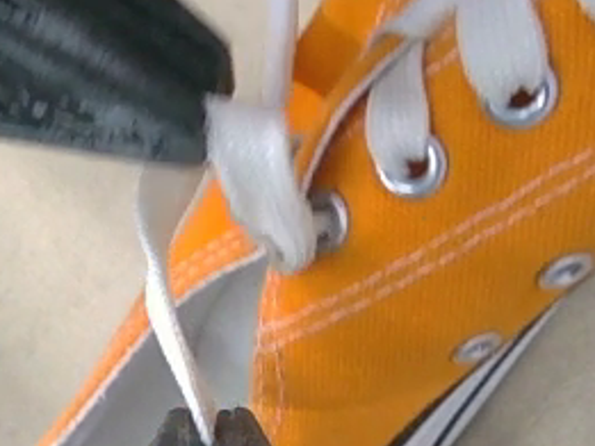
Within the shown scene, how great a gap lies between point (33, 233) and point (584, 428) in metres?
0.196

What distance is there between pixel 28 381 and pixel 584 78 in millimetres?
260

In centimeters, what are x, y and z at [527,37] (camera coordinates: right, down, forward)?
(2.8, -2.2, 12.5)

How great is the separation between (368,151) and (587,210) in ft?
0.098

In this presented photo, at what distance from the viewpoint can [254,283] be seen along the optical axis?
0.164m

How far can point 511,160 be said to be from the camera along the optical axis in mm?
132

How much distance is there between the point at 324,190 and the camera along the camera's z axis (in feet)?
0.469

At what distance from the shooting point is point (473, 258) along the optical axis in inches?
5.48

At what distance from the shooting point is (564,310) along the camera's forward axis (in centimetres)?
19.1

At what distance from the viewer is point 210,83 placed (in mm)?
119

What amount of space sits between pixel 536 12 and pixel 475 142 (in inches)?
0.70

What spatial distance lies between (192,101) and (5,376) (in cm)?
26.0

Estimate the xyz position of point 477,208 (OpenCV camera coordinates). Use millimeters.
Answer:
(24, -2, 136)

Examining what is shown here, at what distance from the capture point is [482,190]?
0.135m

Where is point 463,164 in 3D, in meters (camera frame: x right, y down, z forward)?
(0.022, -0.007, 0.135)

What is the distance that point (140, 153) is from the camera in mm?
122

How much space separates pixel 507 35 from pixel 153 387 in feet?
0.336

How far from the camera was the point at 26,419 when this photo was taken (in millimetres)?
344
